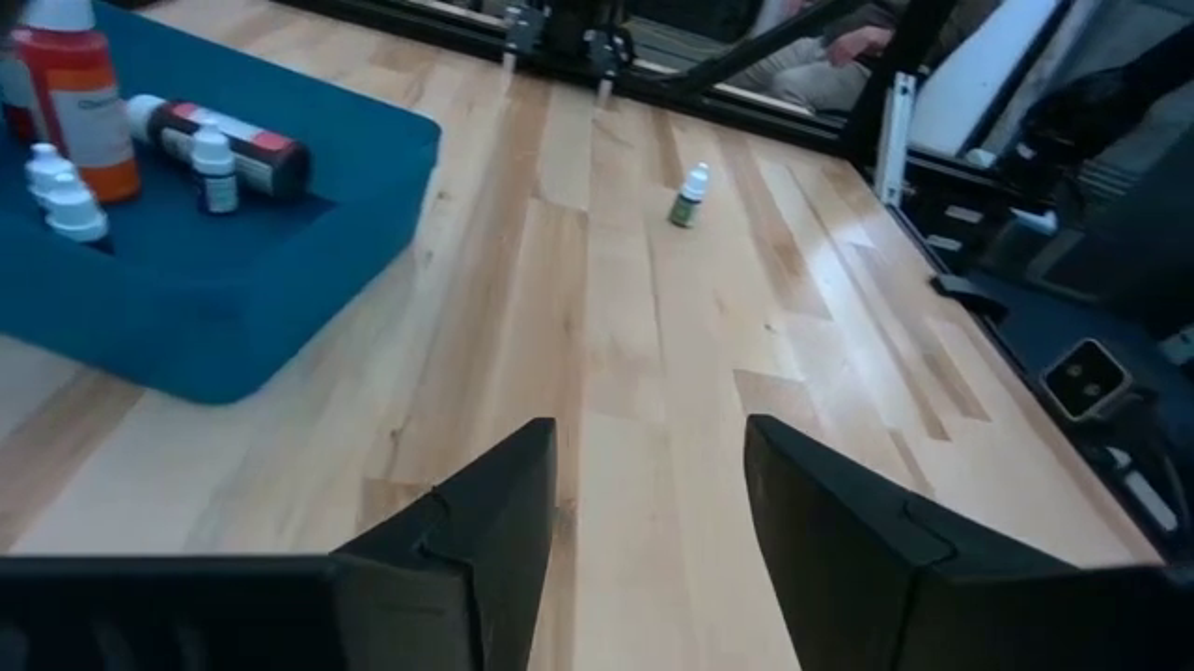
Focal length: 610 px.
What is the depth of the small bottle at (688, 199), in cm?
45.5
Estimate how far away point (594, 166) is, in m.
0.514
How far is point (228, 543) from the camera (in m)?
0.199
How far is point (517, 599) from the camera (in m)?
0.078
